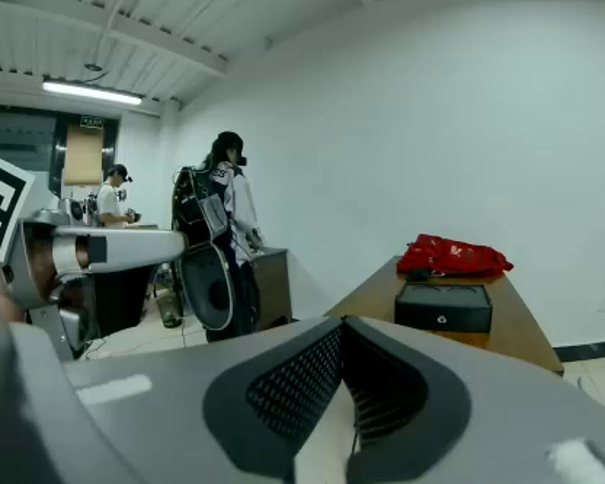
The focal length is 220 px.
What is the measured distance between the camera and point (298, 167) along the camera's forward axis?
1.709 metres

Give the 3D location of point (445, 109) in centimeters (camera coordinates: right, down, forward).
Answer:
(83.3, -78.8, 98.5)

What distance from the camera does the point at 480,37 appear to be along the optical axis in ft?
2.376

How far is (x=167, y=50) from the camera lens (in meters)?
1.651

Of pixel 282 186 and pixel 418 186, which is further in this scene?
pixel 282 186

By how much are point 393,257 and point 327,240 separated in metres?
0.522

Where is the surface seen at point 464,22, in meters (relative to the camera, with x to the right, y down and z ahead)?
(0.984, -1.422, 0.751)

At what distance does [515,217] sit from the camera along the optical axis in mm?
862

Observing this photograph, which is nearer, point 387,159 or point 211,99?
point 387,159

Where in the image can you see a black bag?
[210,285]

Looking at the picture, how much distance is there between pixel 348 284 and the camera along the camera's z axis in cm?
158.2

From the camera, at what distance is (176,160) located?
3074mm

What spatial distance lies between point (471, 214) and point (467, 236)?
0.132 metres

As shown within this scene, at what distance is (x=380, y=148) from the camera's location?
4.212 ft

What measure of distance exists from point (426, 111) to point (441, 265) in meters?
0.949

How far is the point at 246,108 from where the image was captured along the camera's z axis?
2.025 metres

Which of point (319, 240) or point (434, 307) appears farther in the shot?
point (319, 240)

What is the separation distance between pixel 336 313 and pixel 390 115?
4.104 ft
